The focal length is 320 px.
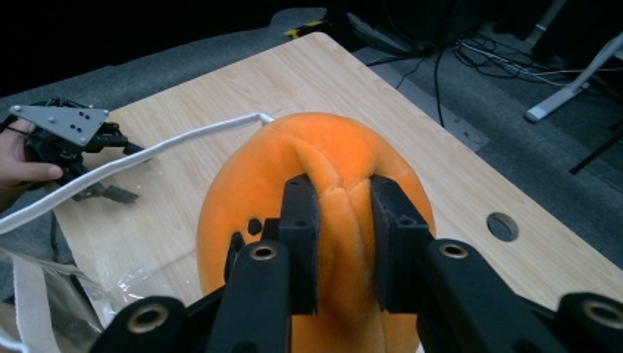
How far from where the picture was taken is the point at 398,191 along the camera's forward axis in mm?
91

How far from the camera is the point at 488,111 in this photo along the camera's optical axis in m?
1.550

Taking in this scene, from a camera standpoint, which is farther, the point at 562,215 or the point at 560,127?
the point at 560,127

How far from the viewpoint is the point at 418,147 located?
0.555 metres

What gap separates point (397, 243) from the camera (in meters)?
0.075

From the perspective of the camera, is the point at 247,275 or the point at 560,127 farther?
the point at 560,127

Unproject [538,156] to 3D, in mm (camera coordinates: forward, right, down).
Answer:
(1415, 1015, -87)

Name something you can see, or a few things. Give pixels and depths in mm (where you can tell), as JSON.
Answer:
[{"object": "white strap", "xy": [132, 158]}, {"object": "plush", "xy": [341, 199], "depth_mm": 90}]

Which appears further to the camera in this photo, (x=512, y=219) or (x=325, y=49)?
(x=325, y=49)

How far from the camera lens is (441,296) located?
6.1 centimetres

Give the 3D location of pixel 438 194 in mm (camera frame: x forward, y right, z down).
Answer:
(506, 202, 30)

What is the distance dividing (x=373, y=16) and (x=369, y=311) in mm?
1975

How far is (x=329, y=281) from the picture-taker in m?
0.089

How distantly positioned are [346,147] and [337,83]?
1.819ft

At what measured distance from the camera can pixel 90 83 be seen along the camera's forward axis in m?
1.436

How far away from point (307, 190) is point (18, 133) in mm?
449

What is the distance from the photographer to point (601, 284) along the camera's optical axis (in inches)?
17.50

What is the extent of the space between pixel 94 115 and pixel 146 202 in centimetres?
13.6
